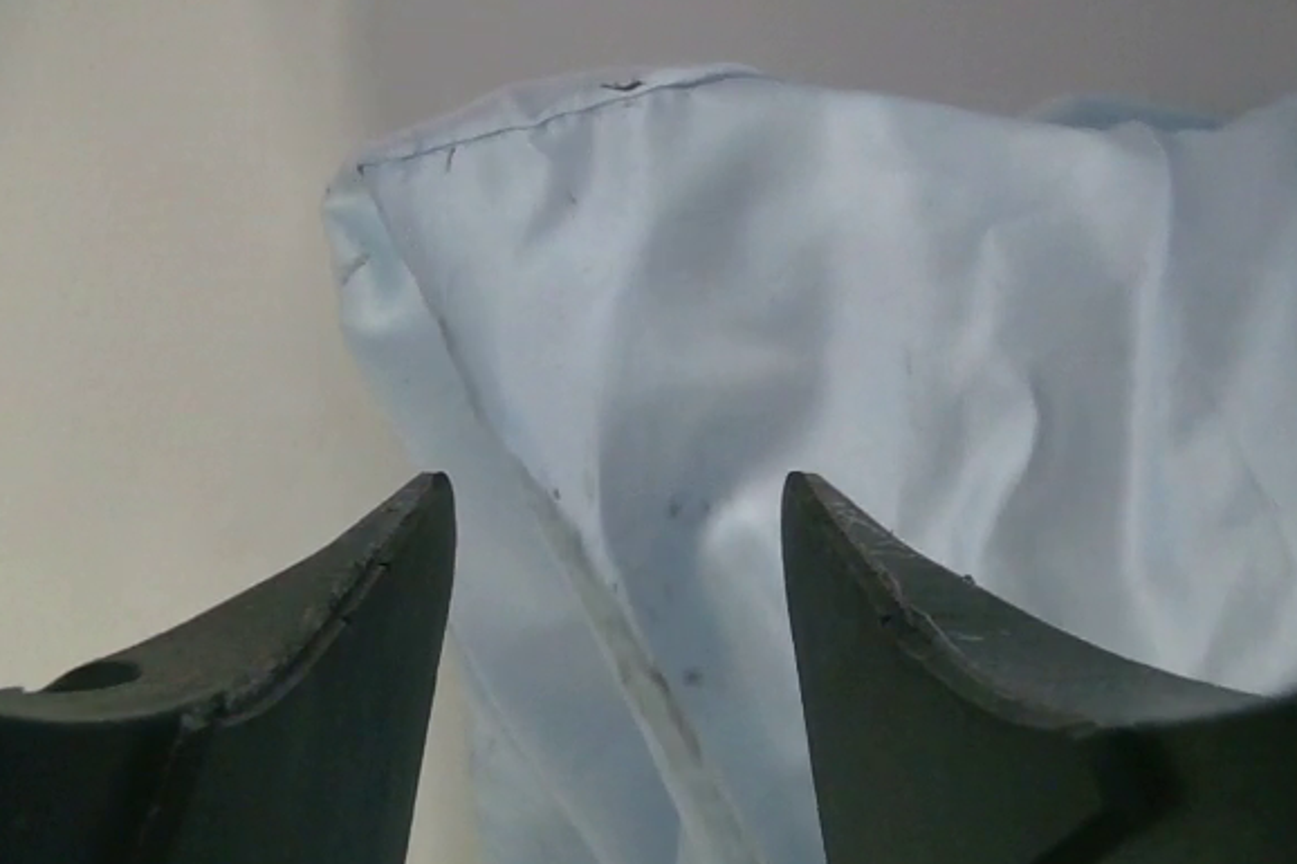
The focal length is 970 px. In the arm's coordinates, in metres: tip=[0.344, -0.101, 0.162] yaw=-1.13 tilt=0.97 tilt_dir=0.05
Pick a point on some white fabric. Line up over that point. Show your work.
White fabric: at (1170, 360)
Going straight down, the gripper lands at: (532, 474)
Offset right in the picture ~ 0.128 m
Offset up in the picture ~ 0.020 m
Picture right, in the arm's axes = (cos(yaw), sin(yaw)) = (cos(-1.13), sin(-1.13)) = (0.427, -0.904)
Picture up, in the arm's axes = (-sin(yaw), cos(yaw)) = (0.904, 0.427)
Move = offset right * picture right + offset up * picture up = 0.128 * (0.427, -0.904) + 0.020 * (0.904, 0.427) = (0.073, -0.107) m
New position = tip + move = (0.344, -0.101) + (0.073, -0.107) = (0.417, -0.208) m
Distance to move = sqrt(0.073**2 + (-0.107)**2) = 0.130 m
Lined up before moving (within 0.02 m)? 0.130 >= 0.02, so no
